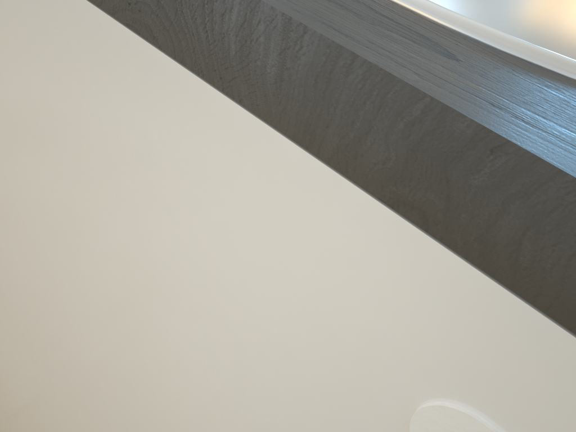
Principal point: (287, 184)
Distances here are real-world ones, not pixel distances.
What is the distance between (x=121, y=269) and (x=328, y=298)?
0.52 feet

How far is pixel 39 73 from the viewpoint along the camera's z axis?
0.92 ft

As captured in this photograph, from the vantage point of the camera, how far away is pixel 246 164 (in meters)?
0.20

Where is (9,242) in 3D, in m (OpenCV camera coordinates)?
(-0.23, 0.05, 0.41)

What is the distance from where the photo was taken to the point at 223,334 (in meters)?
0.26

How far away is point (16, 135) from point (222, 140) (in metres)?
0.20

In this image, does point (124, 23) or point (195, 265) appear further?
point (195, 265)

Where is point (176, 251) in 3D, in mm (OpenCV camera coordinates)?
(-57, 35, 256)

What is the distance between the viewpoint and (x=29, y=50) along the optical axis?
10.9 inches

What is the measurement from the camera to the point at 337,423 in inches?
8.8

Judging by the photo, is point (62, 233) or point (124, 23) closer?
point (124, 23)

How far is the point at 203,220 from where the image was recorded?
232 millimetres

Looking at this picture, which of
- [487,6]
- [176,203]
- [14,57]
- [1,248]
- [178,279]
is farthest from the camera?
[487,6]

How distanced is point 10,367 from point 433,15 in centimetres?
59

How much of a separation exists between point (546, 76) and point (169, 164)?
162mm

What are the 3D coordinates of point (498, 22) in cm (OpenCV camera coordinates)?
(22, -17, 53)

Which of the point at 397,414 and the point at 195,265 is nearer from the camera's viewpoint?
the point at 397,414

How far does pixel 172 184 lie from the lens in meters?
0.24

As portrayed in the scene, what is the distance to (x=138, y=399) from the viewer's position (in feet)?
1.18

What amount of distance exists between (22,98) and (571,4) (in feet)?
1.62

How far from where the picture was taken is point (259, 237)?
211 millimetres

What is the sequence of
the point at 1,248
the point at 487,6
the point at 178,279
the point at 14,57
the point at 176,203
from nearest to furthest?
the point at 176,203 → the point at 178,279 → the point at 14,57 → the point at 1,248 → the point at 487,6

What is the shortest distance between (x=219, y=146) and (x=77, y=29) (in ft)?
0.33
